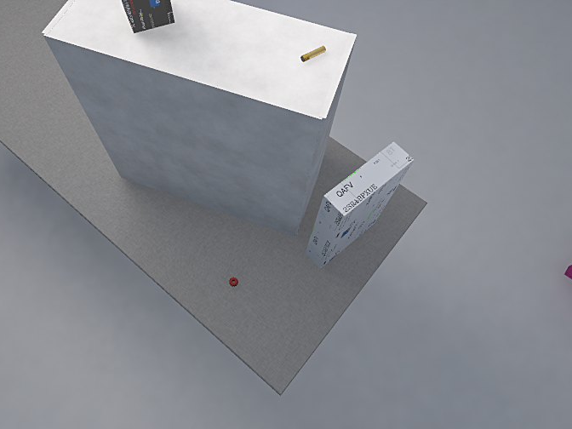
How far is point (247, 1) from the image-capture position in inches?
101.05

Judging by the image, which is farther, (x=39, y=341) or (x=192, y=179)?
(x=39, y=341)

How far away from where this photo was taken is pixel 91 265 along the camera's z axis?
1.803 metres

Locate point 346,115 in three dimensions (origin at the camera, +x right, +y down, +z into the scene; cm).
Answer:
(31.5, -51.7, 224.6)

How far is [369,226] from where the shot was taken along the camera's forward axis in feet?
3.579

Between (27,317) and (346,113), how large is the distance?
175.6 cm

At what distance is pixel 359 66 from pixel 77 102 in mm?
1642

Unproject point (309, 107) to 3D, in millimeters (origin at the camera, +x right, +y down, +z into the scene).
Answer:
(36, -164, 660)

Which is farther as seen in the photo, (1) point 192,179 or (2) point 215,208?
(2) point 215,208

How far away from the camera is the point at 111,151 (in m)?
0.988

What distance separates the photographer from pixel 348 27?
8.281ft

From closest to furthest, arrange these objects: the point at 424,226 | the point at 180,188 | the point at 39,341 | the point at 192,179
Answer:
the point at 192,179 → the point at 180,188 → the point at 39,341 → the point at 424,226

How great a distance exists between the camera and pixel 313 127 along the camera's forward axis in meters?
0.674

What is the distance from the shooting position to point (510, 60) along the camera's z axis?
98.17 inches

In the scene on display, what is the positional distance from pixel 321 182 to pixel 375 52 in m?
1.606

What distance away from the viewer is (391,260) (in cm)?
191.6

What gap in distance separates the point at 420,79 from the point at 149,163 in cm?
186.7
